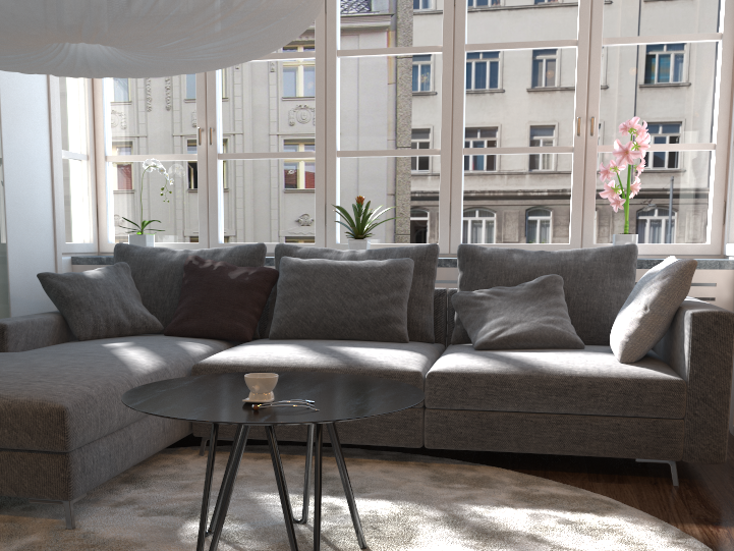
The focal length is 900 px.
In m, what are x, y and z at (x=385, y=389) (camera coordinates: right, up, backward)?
(0.05, -0.33, -2.59)

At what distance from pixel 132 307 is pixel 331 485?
1.61 m

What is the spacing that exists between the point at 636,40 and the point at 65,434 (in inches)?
138

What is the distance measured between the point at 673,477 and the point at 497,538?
3.28ft

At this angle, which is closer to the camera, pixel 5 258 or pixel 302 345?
pixel 302 345

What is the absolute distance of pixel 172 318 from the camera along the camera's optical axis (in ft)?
14.3

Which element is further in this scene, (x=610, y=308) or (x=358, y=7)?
(x=358, y=7)

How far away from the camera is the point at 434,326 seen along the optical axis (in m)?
4.39

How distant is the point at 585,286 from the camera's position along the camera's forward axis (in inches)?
163

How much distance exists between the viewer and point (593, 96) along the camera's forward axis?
4.78 m

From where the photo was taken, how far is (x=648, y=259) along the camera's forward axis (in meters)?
4.54

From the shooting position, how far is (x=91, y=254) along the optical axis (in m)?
5.24

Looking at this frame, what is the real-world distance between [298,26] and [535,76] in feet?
188

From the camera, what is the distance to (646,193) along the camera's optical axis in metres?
55.5

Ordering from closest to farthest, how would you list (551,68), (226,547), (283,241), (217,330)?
(226,547), (217,330), (551,68), (283,241)

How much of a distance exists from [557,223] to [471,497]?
55887 millimetres

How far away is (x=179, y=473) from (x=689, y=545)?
1.83 meters

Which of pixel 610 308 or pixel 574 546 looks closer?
pixel 574 546

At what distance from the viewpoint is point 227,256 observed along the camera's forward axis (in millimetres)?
4531

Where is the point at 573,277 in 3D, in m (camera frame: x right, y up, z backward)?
(0.94, -0.01, -4.17)

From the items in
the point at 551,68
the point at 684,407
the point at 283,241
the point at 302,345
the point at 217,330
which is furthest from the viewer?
the point at 283,241

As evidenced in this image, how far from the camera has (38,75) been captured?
15.4ft

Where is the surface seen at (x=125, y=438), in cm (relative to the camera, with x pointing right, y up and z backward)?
(-84, -56, -306)
